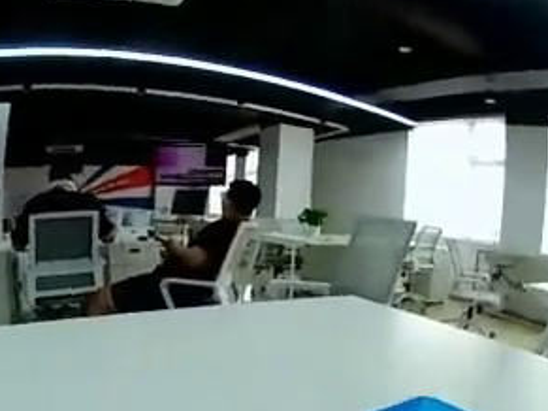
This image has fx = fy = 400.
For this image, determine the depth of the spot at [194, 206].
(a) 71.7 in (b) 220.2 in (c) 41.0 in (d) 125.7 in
d
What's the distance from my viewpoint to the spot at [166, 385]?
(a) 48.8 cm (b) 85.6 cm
a
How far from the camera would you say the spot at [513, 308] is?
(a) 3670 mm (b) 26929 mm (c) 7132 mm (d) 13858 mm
a
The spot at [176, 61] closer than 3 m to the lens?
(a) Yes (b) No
b
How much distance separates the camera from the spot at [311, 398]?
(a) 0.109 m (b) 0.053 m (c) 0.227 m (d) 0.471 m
d
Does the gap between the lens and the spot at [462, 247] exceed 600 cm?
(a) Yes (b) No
b
